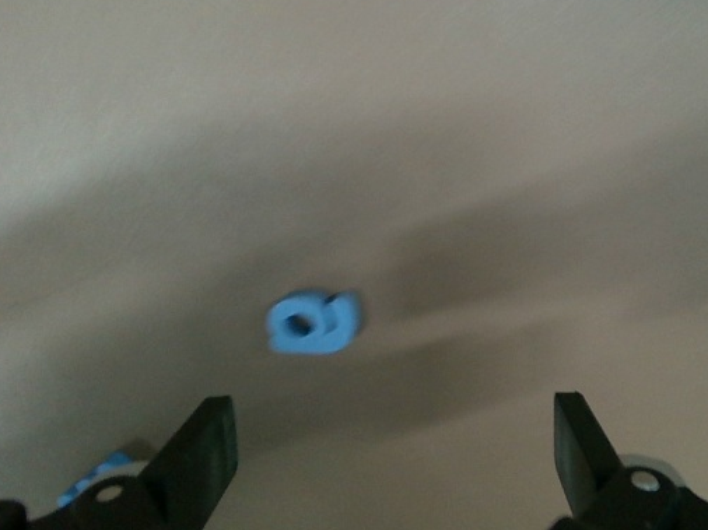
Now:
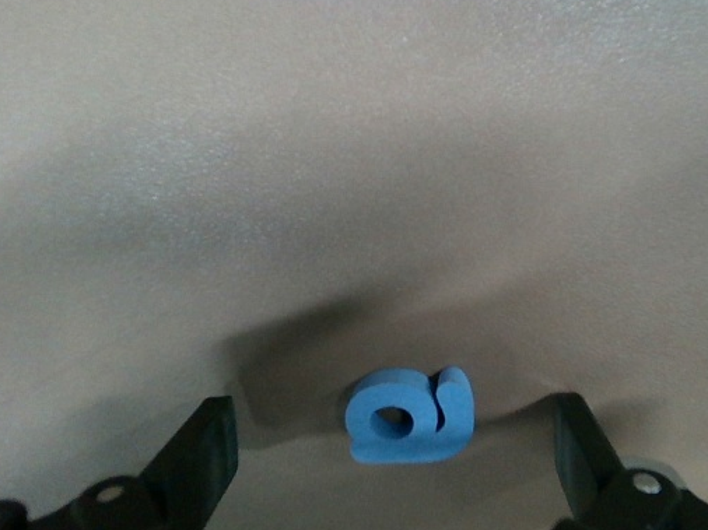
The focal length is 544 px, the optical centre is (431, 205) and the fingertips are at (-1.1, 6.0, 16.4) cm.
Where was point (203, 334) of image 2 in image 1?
[172, 267]
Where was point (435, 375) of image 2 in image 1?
[335, 294]
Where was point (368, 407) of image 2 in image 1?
[283, 314]
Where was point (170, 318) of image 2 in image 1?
[151, 254]
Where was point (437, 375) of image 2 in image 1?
[336, 294]
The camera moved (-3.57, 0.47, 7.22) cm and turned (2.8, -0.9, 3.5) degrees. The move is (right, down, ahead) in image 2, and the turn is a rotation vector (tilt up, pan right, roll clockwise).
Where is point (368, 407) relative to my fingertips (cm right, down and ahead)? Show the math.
In image 1: (283, 314)
Lens distortion: small
Without the rotation = (283, 314) rotated by (-2.8, 0.9, -3.5) degrees = (298, 350)
Shift in x = 298 - 368 = -70 px
Pixels from centre = 298 - 431 = -133 px
Depth = (focal length * move right - pixels from centre * move ahead) / shift = (544 * (-3.57) - (-133) * 7.22) / (-70) = (-1942.08 - (-960.26)) / (-70) = -981.82 / (-70) = 14.0 cm
Right of the camera = (x - centre x) * depth / focal length = (368 - 431) * 14.0 / 544 = -1.6 cm
Down from the camera = (y - centre y) * depth / focal length = (407 - 205) * 14.0 / 544 = 5.2 cm
Offset = (right, down, depth) - fingertips = (-1.6, 5.2, 14.0) - (-1.1, 6.0, 16.4) = (-0.5, -0.8, -2.4) cm
Between the fingers? yes
